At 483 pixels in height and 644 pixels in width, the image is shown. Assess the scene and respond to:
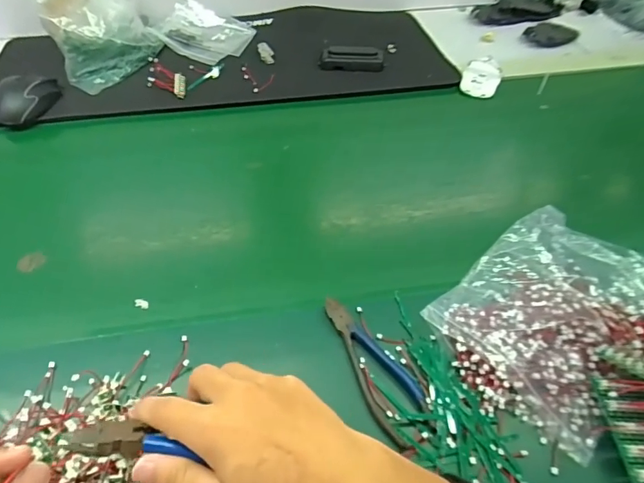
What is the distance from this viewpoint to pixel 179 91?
70.8 centimetres

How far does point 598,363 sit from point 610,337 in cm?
2.6

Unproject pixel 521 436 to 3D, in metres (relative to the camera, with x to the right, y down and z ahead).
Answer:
(0.171, 0.169, 0.409)

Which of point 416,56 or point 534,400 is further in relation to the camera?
point 416,56

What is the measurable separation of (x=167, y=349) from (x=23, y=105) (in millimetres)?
476

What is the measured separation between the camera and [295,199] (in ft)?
2.181

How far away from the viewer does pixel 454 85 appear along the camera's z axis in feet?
2.568

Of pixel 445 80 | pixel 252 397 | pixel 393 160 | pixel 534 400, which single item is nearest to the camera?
pixel 252 397

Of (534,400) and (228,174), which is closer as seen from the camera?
(534,400)

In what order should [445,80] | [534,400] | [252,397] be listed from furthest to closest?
[445,80] > [534,400] > [252,397]

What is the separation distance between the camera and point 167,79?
28.73 inches

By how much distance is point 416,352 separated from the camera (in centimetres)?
43.5

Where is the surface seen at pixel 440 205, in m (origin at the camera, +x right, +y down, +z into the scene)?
(0.145, -0.045, 0.578)

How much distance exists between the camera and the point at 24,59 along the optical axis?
2.702ft

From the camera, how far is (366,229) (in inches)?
24.54

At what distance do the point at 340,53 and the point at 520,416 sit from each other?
62.6 cm

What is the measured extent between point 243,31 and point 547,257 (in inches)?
26.60

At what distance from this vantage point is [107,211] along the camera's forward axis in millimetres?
695

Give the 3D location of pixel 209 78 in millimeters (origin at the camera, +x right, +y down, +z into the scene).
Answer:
(-188, -271, 748)

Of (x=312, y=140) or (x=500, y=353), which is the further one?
(x=312, y=140)

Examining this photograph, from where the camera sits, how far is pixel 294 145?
2.234ft

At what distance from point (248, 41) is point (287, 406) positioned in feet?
2.523

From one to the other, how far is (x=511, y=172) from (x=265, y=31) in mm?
557
